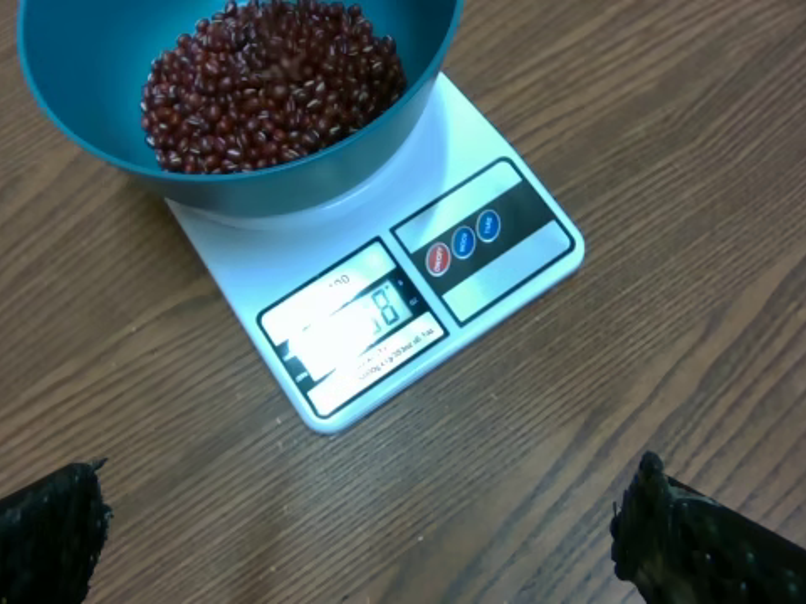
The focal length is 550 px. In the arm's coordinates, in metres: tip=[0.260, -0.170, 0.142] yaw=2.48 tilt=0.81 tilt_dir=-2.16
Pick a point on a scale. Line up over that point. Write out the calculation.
Scale: at (366, 282)
Spot straight below the gripper: (394, 501)
Offset right in the picture ≈ -0.012 m
Offset up in the picture ≈ 0.093 m
Picture right, in the arm's axes = (cos(yaw), sin(yaw)) = (cos(2.48), sin(2.48)) = (-0.789, 0.614)
Picture up, in the arm's axes = (-sin(yaw), cos(yaw)) = (-0.614, -0.789)
Move = offset right * picture right + offset up * picture up = -0.012 * (-0.789, 0.614) + 0.093 * (-0.614, -0.789) = (-0.048, -0.081) m
Goal = tip + move = (0.260, -0.170) + (-0.048, -0.081) = (0.212, -0.251) m
Length of the move = sqrt((-0.048)^2 + (-0.081)^2) = 0.094 m
Lined up before the move (within 0.02 m)? 0.094 >= 0.02, so no
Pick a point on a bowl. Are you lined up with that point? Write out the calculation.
Bowl: at (91, 41)
Spot straight below the gripper: (394, 501)
Offset right in the picture ≈ -0.128 m
Offset up in the picture ≈ 0.186 m
Picture right, in the arm's axes = (cos(yaw), sin(yaw)) = (cos(2.48), sin(2.48)) = (-0.789, 0.614)
Picture up, in the arm's axes = (-sin(yaw), cos(yaw)) = (-0.614, -0.789)
Move = offset right * picture right + offset up * picture up = -0.128 * (-0.789, 0.614) + 0.186 * (-0.614, -0.789) = (-0.013, -0.225) m
Goal = tip + move = (0.260, -0.170) + (-0.013, -0.225) = (0.247, -0.395) m
Length of the move = sqrt((-0.013)^2 + (-0.225)^2) = 0.225 m
Lined up (within 0.02 m)? 0.225 >= 0.02, so no
